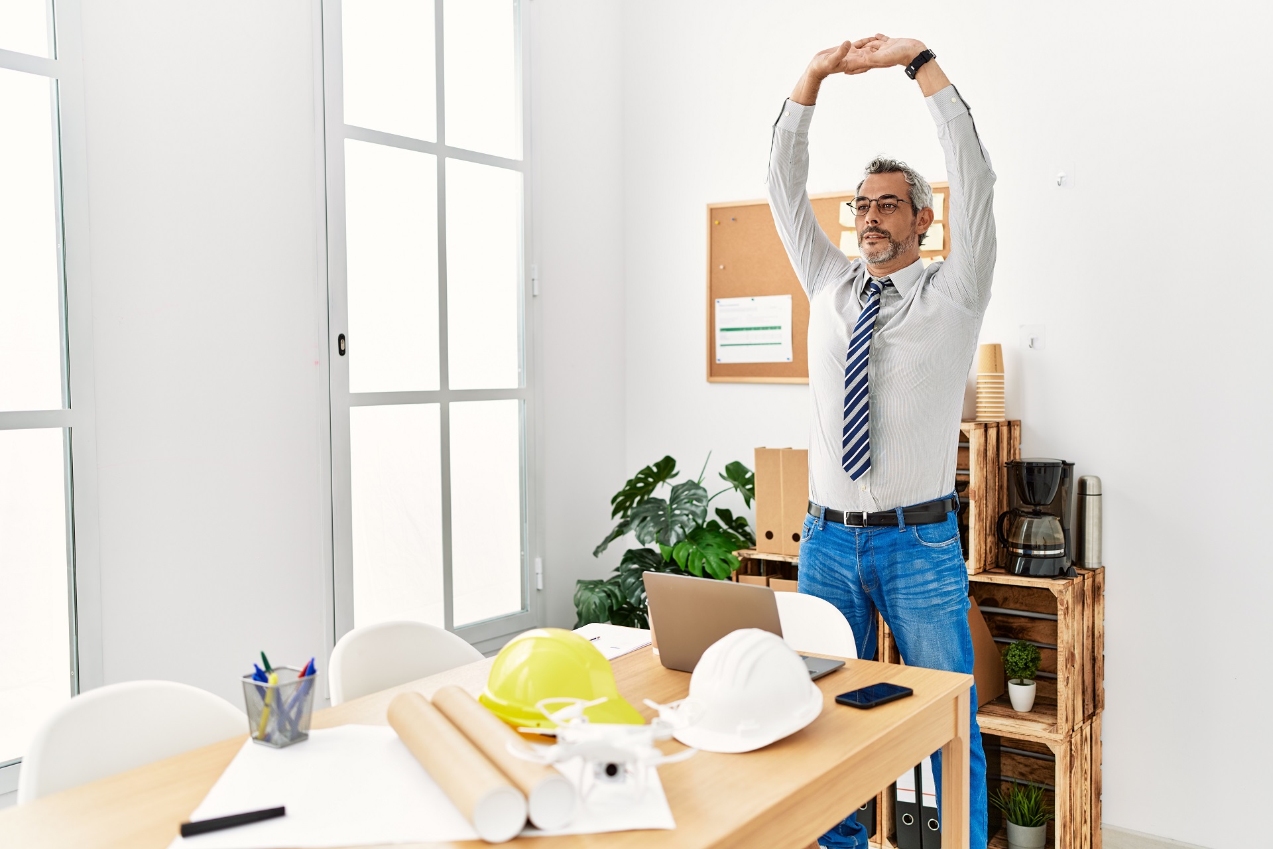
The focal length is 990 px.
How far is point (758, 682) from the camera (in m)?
1.41
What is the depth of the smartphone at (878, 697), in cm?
161.4
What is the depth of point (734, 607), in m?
1.72
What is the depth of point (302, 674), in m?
1.44
